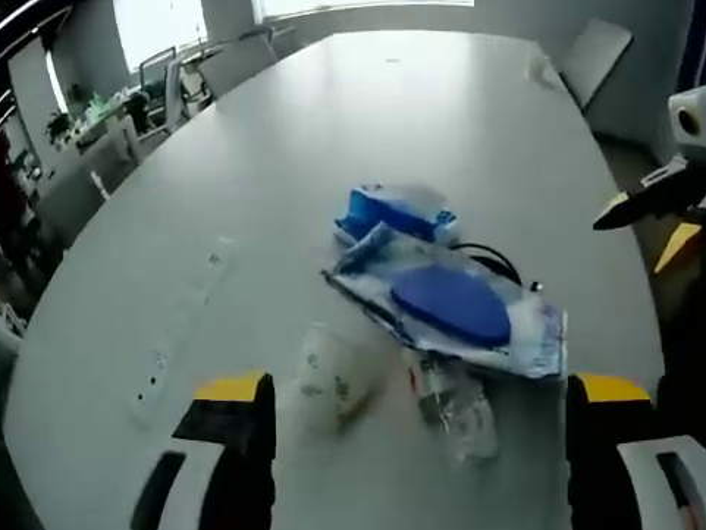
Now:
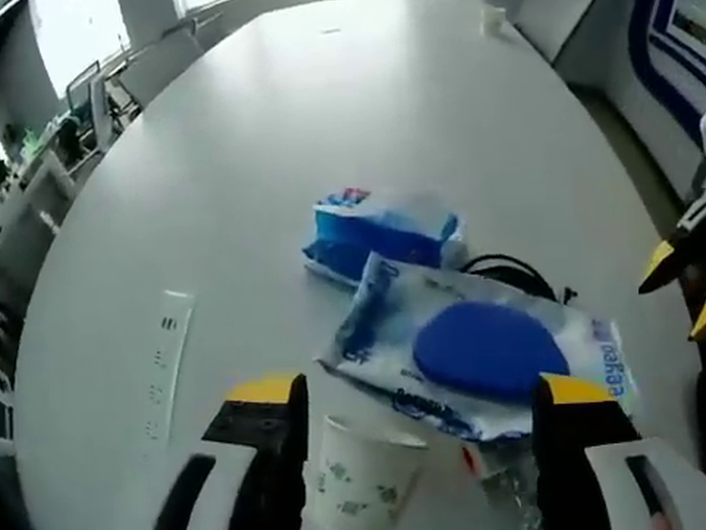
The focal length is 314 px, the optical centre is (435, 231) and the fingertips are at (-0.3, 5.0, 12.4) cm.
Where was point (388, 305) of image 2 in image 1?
[380, 256]
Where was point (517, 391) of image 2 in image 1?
[461, 329]
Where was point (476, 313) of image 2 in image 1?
[446, 275]
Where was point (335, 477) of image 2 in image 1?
[306, 363]
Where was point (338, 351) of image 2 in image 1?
[337, 268]
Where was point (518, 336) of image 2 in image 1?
[476, 299]
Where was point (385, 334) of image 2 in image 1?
[373, 270]
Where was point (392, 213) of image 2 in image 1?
[405, 201]
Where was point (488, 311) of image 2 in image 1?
[456, 276]
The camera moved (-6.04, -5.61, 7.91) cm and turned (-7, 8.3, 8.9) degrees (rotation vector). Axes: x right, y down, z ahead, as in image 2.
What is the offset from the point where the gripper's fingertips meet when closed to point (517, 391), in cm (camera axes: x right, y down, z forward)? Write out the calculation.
Match in image 1: (461, 329)
Lens distortion: too large to triangulate
Depth ≈ 18.1 cm
Right of the camera ≈ 5.4 cm
Down from the camera ≈ 10.4 cm
From the fingertips = (right, down, depth) - fingertips = (5.4, 10.4, 18.1) - (-0.3, 5.0, 12.4) = (5.7, 5.4, 5.7) cm
Is that point where the fingertips would close? no
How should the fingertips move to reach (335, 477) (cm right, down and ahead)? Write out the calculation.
Match in image 1: (306, 363)
Lens distortion: too large to triangulate
Depth ≈ 15.3 cm
Right of the camera ≈ -6.6 cm
Down from the camera ≈ 16.4 cm
From the fingertips = (right, down, depth) - fingertips = (-6.6, 16.4, 15.3) - (-0.3, 5.0, 12.4) = (-6.3, 11.4, 2.9) cm
Is that point where the fingertips would close? no
